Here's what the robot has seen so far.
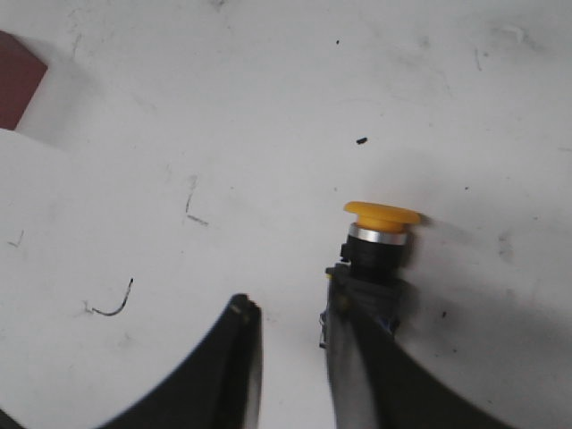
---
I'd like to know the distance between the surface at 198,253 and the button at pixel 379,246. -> ~12.3 cm
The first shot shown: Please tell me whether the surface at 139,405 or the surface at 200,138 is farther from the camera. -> The surface at 200,138
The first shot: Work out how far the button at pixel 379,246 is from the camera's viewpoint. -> ~21.5 cm
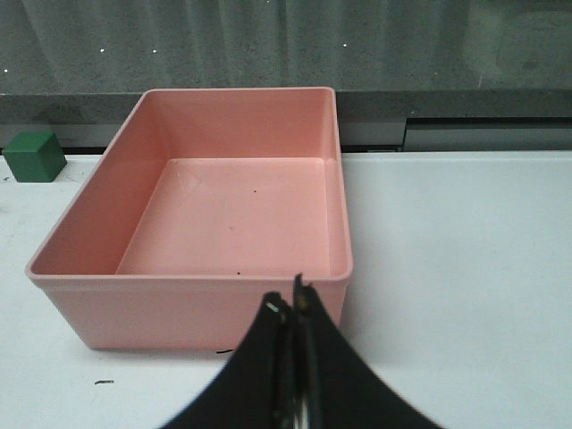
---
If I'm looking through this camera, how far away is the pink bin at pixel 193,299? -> ~32.6 cm
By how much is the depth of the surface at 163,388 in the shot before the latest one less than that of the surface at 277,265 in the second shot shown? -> 37.2 cm
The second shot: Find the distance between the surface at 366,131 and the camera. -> ~60.6 cm
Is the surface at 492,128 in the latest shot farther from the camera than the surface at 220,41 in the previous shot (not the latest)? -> Yes
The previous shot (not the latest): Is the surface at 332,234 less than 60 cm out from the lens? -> Yes
